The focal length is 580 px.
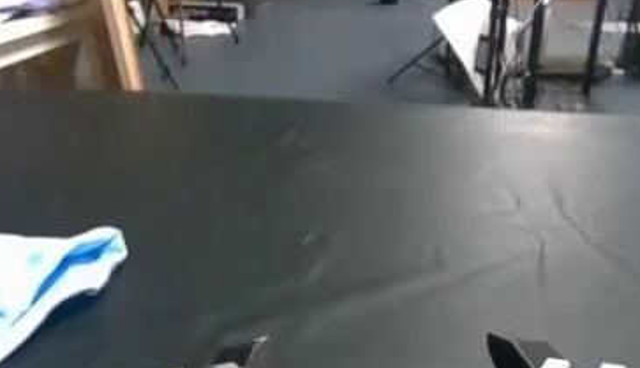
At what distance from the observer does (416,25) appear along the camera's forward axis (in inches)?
186.76

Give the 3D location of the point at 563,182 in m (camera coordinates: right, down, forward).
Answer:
(0.175, -0.001, 0.407)

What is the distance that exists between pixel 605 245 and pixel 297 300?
0.186 m

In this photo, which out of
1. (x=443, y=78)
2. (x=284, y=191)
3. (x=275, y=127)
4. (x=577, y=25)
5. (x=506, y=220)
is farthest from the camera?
(x=577, y=25)

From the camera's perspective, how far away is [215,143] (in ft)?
1.623

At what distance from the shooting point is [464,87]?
326.7 centimetres

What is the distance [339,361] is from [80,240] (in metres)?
0.163

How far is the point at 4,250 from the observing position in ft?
1.091

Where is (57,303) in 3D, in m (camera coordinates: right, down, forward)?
(-0.132, 0.061, 0.297)

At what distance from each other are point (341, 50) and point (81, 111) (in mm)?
3615

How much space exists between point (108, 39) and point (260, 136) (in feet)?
2.932

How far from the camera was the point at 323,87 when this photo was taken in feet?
11.017

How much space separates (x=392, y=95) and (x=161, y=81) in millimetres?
1375

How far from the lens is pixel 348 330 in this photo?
0.279m

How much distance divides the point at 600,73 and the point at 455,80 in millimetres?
854

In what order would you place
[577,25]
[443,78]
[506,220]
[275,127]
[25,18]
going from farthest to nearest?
[577,25], [443,78], [25,18], [275,127], [506,220]

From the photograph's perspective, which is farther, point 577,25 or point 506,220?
point 577,25

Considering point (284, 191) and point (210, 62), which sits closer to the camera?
point (284, 191)

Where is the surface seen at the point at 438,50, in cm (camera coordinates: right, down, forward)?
(78.8, -88.5, 386.0)

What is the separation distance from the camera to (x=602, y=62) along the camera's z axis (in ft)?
11.256

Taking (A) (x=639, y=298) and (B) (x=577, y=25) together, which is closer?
(A) (x=639, y=298)

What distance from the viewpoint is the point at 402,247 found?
34.2cm

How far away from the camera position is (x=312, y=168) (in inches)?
17.51
